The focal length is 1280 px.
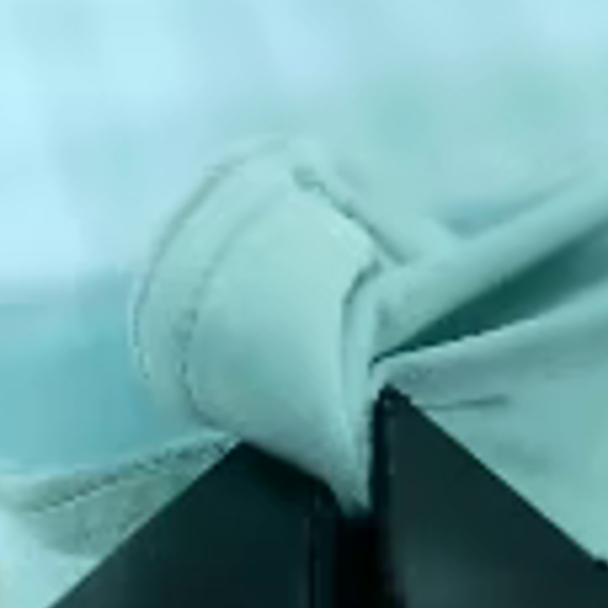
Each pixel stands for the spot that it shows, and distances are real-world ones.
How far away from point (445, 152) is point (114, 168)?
16.1 cm

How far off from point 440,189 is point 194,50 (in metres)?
0.132

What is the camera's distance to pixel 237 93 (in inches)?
23.10

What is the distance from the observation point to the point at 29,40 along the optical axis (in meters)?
0.565

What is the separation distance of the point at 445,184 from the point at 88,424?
20.6cm

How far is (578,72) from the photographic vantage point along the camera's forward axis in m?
0.654

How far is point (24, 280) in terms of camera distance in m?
0.521

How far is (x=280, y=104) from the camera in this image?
0.591 m

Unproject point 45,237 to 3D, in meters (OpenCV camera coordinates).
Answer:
(-0.106, -0.027, 0.531)

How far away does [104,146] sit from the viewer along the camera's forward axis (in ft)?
1.820

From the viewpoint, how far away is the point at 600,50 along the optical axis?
66.4 centimetres

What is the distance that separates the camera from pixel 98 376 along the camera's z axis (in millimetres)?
521

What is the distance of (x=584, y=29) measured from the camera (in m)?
0.666

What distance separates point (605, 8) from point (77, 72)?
0.290m

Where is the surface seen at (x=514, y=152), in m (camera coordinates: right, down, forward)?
(0.104, -0.075, 0.625)

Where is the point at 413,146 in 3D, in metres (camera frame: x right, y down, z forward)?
(0.052, -0.075, 0.607)

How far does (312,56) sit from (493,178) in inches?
4.15
